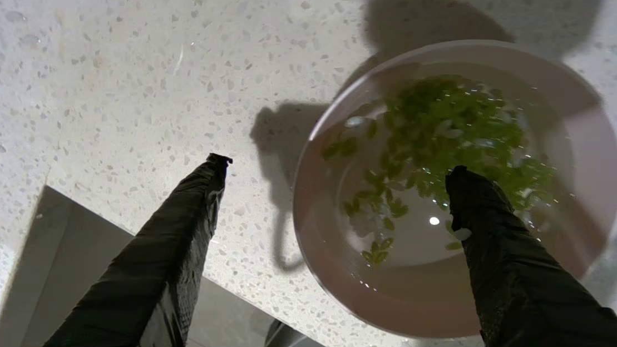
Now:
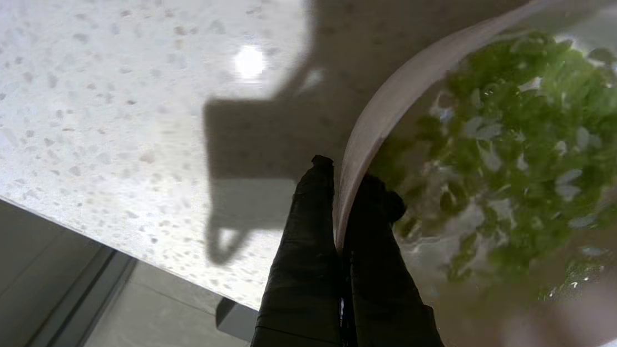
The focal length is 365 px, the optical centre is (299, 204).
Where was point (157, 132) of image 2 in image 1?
[250, 195]
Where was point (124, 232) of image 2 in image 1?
[215, 265]
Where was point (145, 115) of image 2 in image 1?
[243, 184]
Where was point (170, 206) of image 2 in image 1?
[251, 247]
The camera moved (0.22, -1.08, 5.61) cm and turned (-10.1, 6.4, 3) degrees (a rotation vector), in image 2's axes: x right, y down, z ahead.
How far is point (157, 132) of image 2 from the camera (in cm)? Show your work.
Match in image 1: (250, 195)
Lens distortion: small
Corrected for the turn = (250, 195) rotated by (10.1, -6.4, -3) degrees = (204, 133)
Disparity in x = 204 - 157 = 47 px
Pixels from centre = 204 - 299 = -95 px
Depth = (focal length * move right - pixels from centre * move ahead) / disparity = (365 * 0.22 - (-95) * 5.61) / 47 = (80.3 - (-532.95)) / 47 = 613.25 / 47 = 13.0 cm
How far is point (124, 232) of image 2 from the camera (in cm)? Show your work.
Match in image 1: (215, 265)
Lens distortion: small
Corrected for the turn = (215, 265) rotated by (10.1, -6.4, -3) degrees = (174, 206)
Disparity in x = 174 - 124 = 50 px
Pixels from centre = 174 - 299 = -125 px
Depth = (focal length * move right - pixels from centre * move ahead) / disparity = (365 * 0.22 - (-125) * 5.61) / 50 = (80.3 - (-701.25)) / 50 = 781.55 / 50 = 15.6 cm
